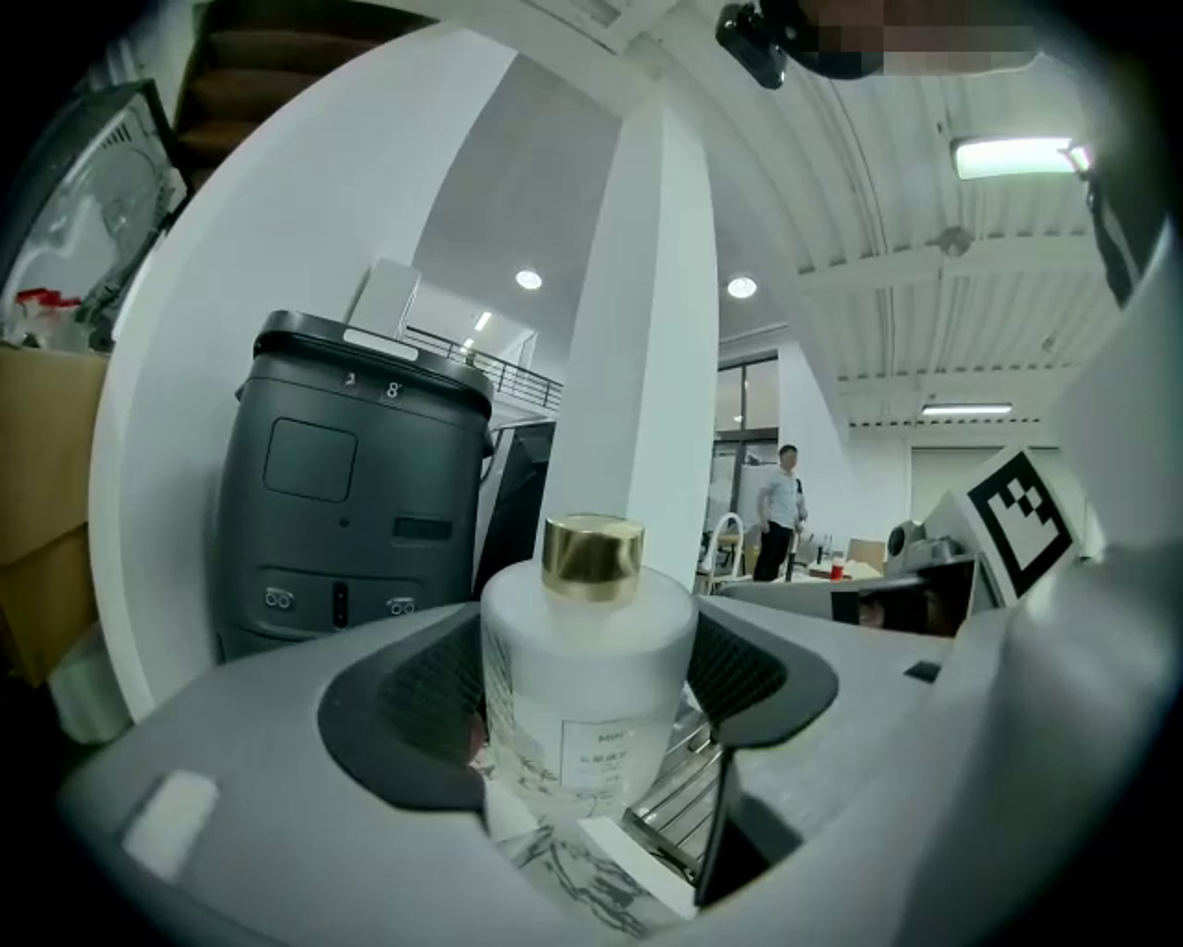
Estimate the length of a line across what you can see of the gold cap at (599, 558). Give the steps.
Real size ≈ 2.7 cm
Edge pixels: (542, 553), (640, 562)
Apparent size = √((640 − 542)² + (562 − 553)²) = 98 px
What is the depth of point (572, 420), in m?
0.52
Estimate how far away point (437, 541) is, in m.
0.52
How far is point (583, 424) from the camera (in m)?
0.49
